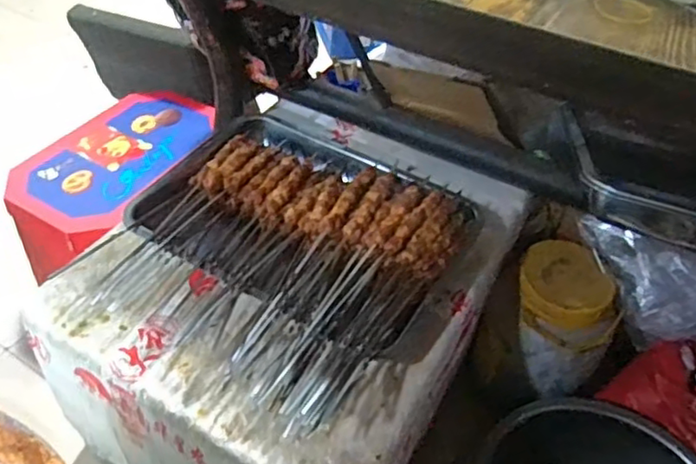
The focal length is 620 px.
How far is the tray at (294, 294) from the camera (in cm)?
73.8
